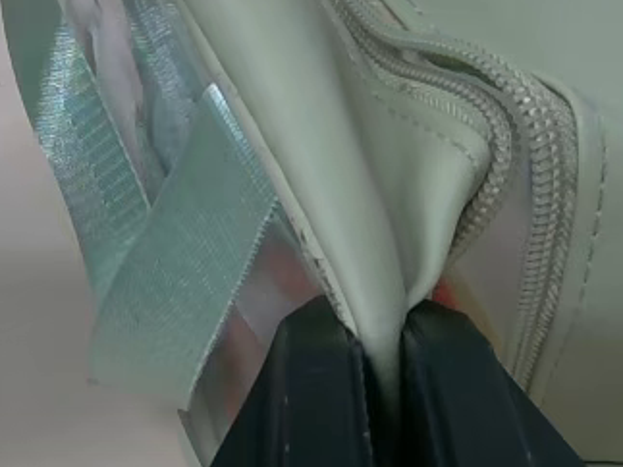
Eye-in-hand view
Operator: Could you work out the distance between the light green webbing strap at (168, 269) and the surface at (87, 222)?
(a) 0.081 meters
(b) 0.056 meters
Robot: b
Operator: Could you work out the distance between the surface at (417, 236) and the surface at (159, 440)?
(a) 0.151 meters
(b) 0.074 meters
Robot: a
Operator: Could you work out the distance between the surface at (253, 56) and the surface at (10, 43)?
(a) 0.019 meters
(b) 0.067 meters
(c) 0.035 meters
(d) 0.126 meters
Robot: d
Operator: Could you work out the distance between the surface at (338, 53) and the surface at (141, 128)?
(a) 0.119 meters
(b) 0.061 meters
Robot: b
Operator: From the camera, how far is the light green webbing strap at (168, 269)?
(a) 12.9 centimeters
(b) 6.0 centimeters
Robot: a
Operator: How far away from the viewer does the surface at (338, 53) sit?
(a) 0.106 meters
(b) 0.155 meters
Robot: a
